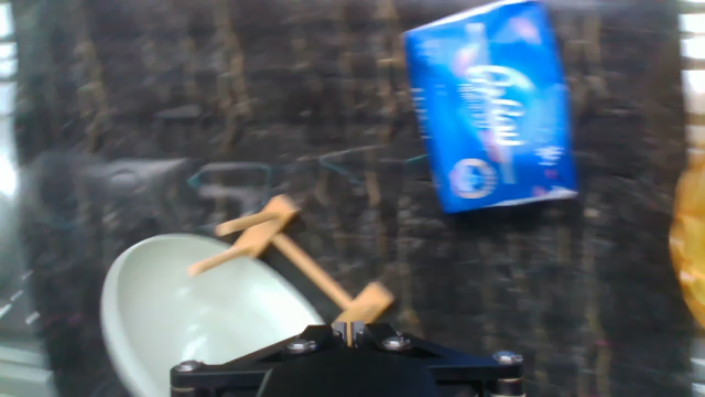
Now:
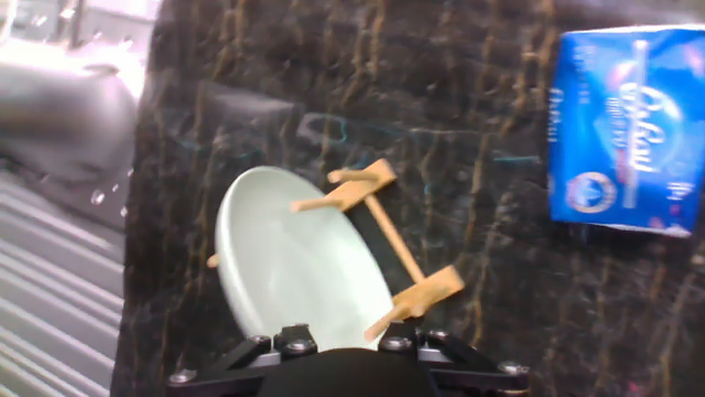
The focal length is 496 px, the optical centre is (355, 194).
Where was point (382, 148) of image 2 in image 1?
[277, 184]
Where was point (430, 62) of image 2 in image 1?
[297, 89]
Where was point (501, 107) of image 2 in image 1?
[375, 117]
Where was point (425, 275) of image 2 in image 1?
[353, 297]
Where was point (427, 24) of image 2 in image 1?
[285, 54]
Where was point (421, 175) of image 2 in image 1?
[320, 202]
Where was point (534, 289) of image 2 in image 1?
[455, 282]
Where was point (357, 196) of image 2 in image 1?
[264, 239]
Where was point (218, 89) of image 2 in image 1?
[95, 167]
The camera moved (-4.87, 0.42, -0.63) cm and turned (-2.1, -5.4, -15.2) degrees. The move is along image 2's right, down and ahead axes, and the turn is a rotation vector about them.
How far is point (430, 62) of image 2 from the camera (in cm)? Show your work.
In image 1: (297, 89)
Lens distortion: small
Corrected for the turn = (297, 89) rotated by (2.1, 5.4, 15.2) degrees = (375, 65)
Disparity in x = 375 - 430 = -55 px
Pixels from centre = 375 - 355 = 20 px
Depth = (focal length * move right - pixels from centre * move ahead) / disparity = (496 * (-4.87) - 20 * (-0.63)) / (-55) = (-2415.52 - (-12.6)) / (-55) = -2402.92 / (-55) = 43.7 cm
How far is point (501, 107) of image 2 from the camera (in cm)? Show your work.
In image 1: (375, 117)
Lens distortion: small
Corrected for the turn = (375, 117) rotated by (2.1, 5.4, 15.2) degrees = (444, 112)
Disparity in x = 444 - 501 = -57 px
Pixels from centre = 444 - 355 = 89 px
Depth = (focal length * move right - pixels from centre * move ahead) / disparity = (496 * (-4.87) - 89 * (-0.63)) / (-57) = (-2415.52 - (-56.07)) / (-57) = -2359.45 / (-57) = 41.4 cm
